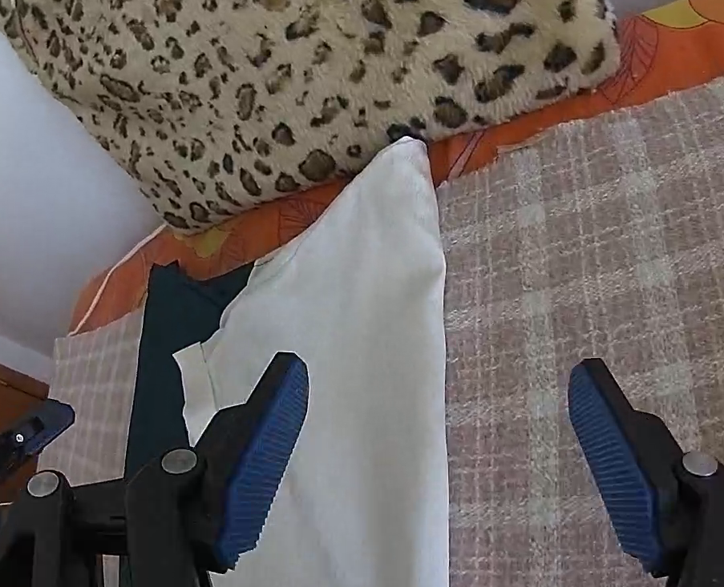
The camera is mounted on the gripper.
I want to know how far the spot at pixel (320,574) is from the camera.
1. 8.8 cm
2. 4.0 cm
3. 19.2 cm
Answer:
3
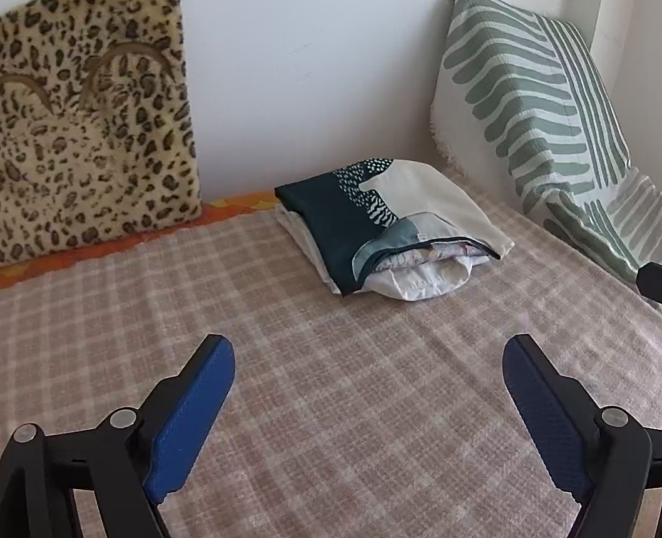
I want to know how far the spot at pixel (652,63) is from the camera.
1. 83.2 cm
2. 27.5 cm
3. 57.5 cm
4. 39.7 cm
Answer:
1
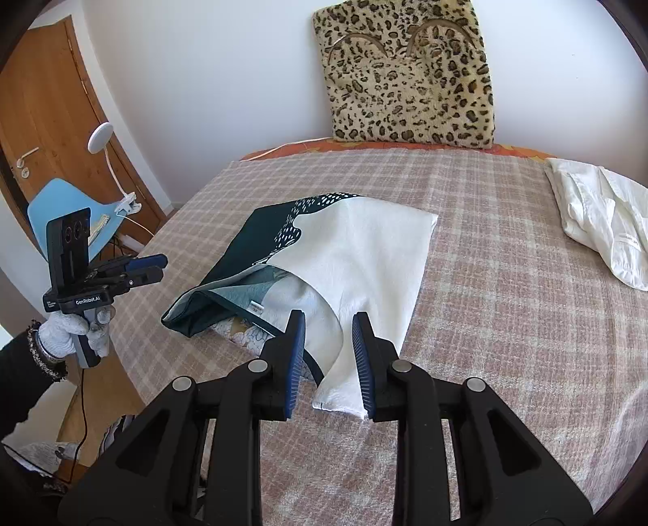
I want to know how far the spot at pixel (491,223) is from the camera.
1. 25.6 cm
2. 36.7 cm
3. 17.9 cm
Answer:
1
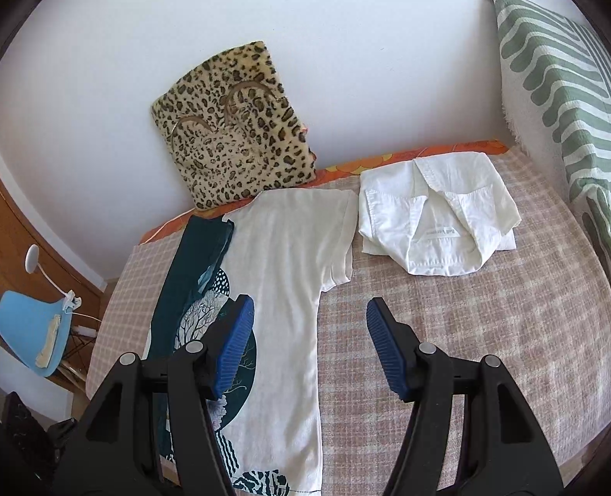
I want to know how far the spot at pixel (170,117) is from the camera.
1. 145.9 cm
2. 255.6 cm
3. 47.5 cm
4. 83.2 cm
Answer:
3
